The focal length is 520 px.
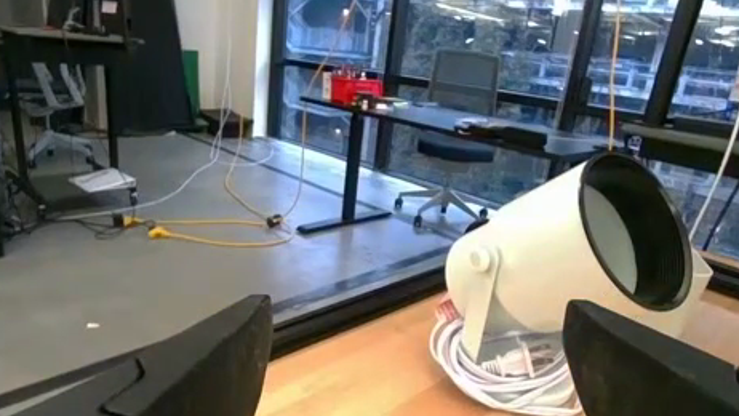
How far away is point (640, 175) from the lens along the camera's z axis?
1.210 ft

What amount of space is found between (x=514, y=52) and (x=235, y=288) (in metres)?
2.676

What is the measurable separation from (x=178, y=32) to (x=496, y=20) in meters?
3.065

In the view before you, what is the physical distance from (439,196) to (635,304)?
3380 millimetres

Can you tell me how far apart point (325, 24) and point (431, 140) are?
2014mm

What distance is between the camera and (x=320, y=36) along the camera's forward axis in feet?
16.044

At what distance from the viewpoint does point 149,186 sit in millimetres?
3594

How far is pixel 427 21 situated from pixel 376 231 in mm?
1933

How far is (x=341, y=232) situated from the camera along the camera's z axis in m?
3.204

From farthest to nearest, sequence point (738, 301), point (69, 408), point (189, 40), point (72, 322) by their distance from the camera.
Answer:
point (189, 40)
point (72, 322)
point (738, 301)
point (69, 408)

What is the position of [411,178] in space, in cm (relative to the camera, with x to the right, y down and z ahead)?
(35.4, -24.5, 437.2)

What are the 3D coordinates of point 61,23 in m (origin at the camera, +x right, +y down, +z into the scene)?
(-1.648, -0.987, 2.781)

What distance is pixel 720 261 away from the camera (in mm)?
733

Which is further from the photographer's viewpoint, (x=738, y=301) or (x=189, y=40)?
(x=189, y=40)

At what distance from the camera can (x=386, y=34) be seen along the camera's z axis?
175.35 inches

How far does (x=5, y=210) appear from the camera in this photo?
2519mm

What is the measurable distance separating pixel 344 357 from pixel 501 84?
12.330 ft

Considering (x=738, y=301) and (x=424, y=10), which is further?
(x=424, y=10)

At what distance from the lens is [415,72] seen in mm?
4342

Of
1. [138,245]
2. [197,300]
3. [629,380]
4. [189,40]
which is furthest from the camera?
[189,40]

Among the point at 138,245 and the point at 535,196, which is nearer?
the point at 535,196

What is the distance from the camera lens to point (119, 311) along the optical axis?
203.9 cm

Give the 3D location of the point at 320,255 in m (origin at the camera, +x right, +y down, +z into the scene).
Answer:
(-0.269, 0.261, 2.845)
